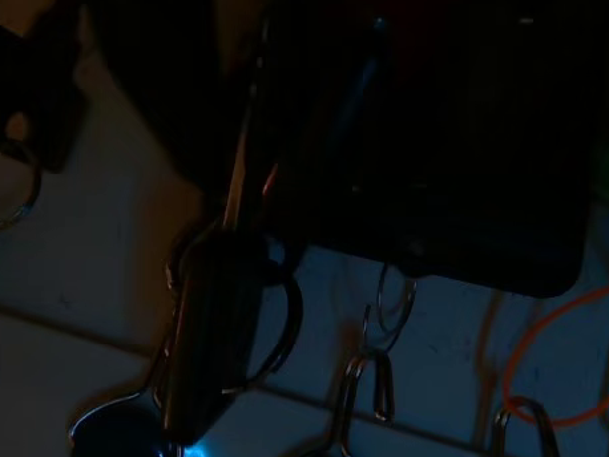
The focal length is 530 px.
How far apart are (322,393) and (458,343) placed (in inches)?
1.34

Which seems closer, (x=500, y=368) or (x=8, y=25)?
(x=8, y=25)

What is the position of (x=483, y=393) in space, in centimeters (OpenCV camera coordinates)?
(4.0, 3.8, 12.0)

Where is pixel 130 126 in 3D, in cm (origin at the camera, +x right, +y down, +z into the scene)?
(-3.4, -2.0, 10.1)

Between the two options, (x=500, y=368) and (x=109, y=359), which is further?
(x=500, y=368)

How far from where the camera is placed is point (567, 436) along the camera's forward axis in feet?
0.413

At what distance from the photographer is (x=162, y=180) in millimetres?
102

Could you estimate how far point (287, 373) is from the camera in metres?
0.106

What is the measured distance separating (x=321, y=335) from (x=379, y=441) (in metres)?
0.026

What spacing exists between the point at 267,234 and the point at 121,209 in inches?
1.12

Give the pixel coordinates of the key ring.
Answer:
[266,318]

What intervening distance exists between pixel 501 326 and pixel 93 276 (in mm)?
91

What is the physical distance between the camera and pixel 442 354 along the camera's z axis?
118 mm

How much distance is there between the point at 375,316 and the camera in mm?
113

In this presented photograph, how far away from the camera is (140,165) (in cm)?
10.1

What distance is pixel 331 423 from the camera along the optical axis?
107 mm

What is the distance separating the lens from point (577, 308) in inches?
5.18
